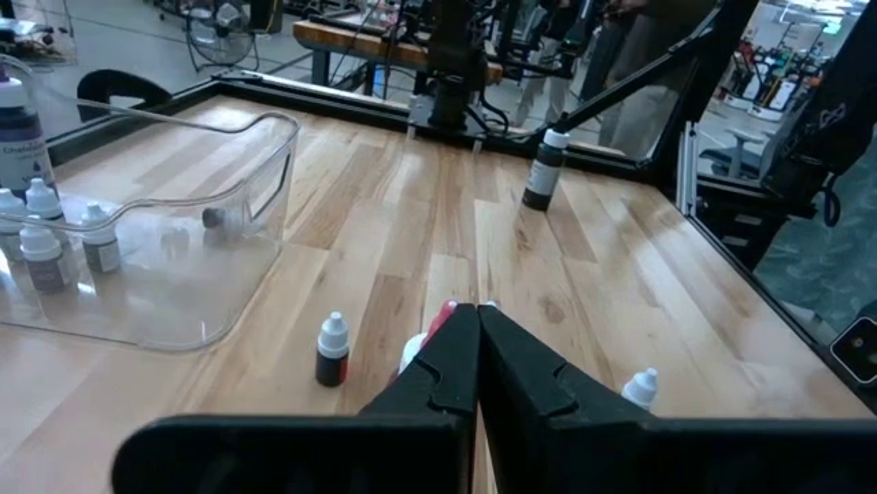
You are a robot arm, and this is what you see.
[request] Is the purple-capped bottle less than 50 cm from where the fingers end?
a) Yes b) No
[reply] a) Yes
[request] remaining TCP advance to the white bottle cap @ (333, 342)?
a) 8.0 cm b) 12.5 cm
[reply] b) 12.5 cm
[request] My fingers vs the white bottle cap @ (333, 342): how far apart, left to right?
a) left by 7.3 cm b) right by 7.3 cm
[reply] a) left by 7.3 cm
